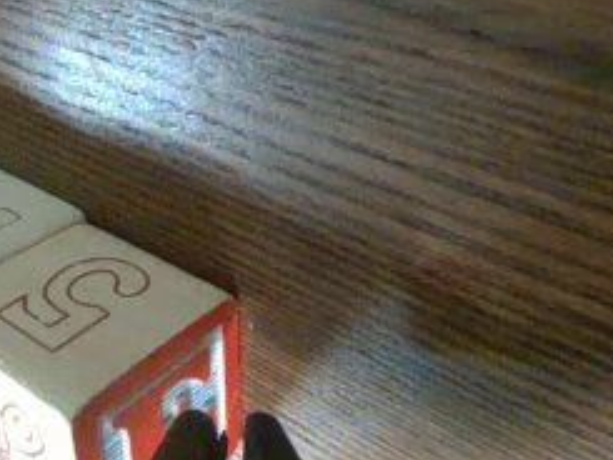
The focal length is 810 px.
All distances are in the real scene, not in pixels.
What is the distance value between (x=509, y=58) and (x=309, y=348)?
4.8 centimetres

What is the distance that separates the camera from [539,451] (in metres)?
0.092

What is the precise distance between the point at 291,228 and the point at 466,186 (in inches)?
0.98

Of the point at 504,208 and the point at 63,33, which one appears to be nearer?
the point at 504,208

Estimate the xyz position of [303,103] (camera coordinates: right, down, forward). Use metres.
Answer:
(0.000, -0.014, 0.091)

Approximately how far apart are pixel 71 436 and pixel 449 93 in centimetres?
5.5

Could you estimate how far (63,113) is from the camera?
118 mm

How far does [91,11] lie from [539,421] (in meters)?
0.074

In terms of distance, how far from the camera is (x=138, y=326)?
0.336 feet

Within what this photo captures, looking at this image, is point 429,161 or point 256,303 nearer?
point 429,161

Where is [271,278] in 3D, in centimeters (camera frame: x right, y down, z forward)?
(-0.5, 0.6, 10.6)

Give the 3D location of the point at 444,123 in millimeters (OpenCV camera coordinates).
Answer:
(13, -11, 82)

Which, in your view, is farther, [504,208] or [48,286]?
[48,286]

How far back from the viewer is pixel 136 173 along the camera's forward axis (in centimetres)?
11.4

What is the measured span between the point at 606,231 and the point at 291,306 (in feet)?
0.139

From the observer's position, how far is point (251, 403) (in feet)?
0.394

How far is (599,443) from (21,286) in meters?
0.071

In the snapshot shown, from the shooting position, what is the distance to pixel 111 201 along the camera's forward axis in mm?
120

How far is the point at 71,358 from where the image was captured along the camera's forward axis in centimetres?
9.6

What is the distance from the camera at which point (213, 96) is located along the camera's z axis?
0.323 feet

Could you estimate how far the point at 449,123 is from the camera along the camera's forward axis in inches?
3.20
